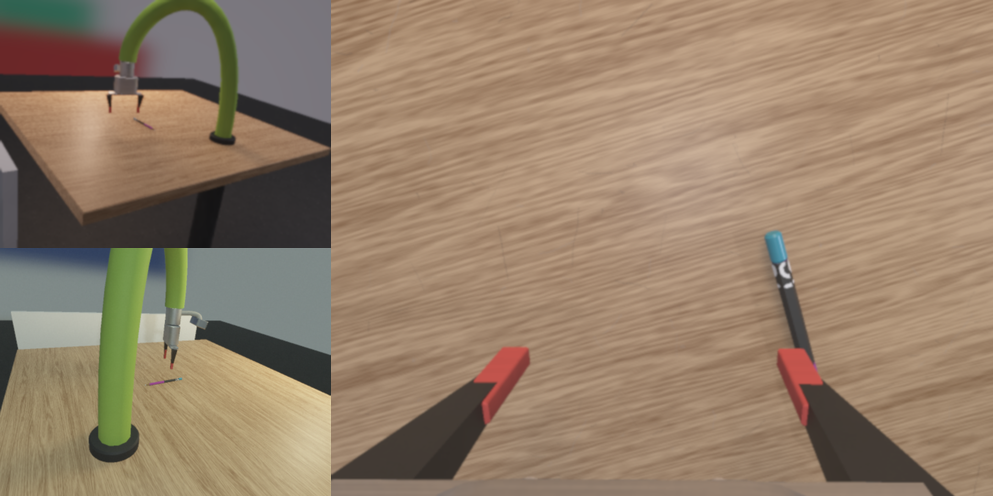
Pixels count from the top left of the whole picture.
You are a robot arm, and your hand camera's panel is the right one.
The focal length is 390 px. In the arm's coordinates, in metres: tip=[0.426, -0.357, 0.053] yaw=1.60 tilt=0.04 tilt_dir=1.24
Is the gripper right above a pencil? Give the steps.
Pencil: pixel (788, 292)
Going straight down, the gripper lands at: (655, 313)
Gap right in the image ≈ 0.056 m
Gap up in the image ≈ 0.013 m
Image right, in the arm's axes = (cos(yaw), sin(yaw)) = (cos(1.60), sin(1.60)) = (-0.029, 1.000)
Image up, in the arm's axes = (-sin(yaw), cos(yaw)) = (-1.000, -0.029)
Move = gap right * image right + gap up * image up = 0.056 * (-0.029, 1.000) + 0.013 * (-1.000, -0.029) = (-0.015, 0.056) m
New position = tip + move = (0.426, -0.357) + (-0.015, 0.056) = (0.411, -0.301) m
Length of the move = sqrt((-0.015)^2 + 0.056^2) = 0.058 m
Lined up (within 0.02 m)? 0.058 >= 0.02, so no
